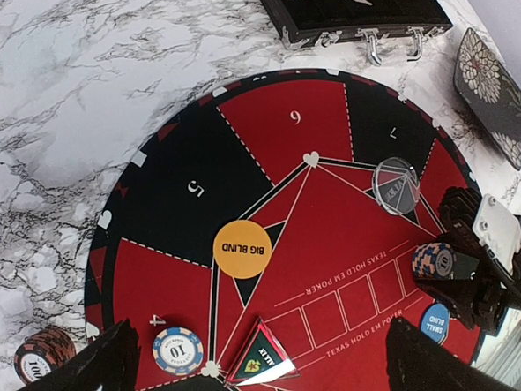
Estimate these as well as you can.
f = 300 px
you're the gripper. is the black case @ (324,18) less than 10cm from your fingertips? (Y/N) N.
